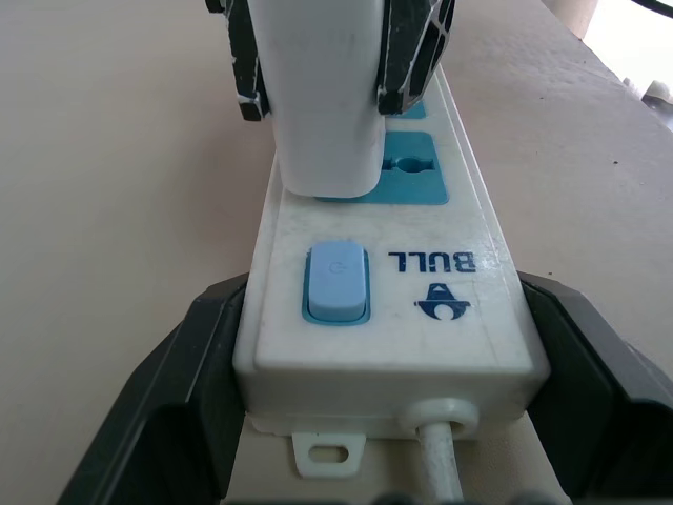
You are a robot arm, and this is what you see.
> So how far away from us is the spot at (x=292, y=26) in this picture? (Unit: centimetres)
Somewhere near 6.7 centimetres.
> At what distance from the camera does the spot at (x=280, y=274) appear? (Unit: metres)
Somewhere near 0.086 metres.
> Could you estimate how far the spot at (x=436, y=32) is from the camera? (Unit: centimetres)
Maybe 8.2 centimetres.
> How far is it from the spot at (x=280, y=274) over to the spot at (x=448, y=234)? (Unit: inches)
Roughly 1.6 inches.
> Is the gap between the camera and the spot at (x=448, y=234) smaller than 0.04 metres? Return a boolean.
false
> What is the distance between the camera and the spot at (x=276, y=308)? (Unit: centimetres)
The depth is 8.0 centimetres.
